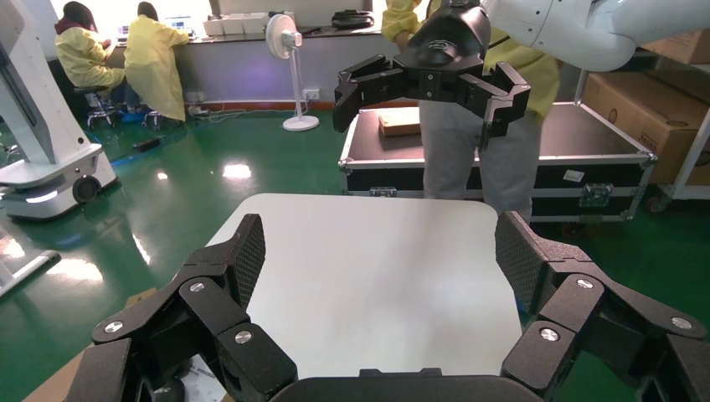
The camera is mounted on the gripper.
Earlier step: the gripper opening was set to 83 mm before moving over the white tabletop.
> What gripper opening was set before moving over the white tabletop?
The gripper opening was set to 83 mm.
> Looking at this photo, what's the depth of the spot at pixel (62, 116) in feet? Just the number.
7.2
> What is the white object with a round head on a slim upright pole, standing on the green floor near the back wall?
A standing fan
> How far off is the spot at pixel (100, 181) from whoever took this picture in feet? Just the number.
8.2
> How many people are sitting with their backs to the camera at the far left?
Two people
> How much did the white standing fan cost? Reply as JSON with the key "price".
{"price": "can't tell from the photo"}
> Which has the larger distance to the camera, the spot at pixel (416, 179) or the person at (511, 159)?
spot at pixel (416, 179)
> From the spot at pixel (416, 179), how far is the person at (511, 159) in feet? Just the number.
1.8
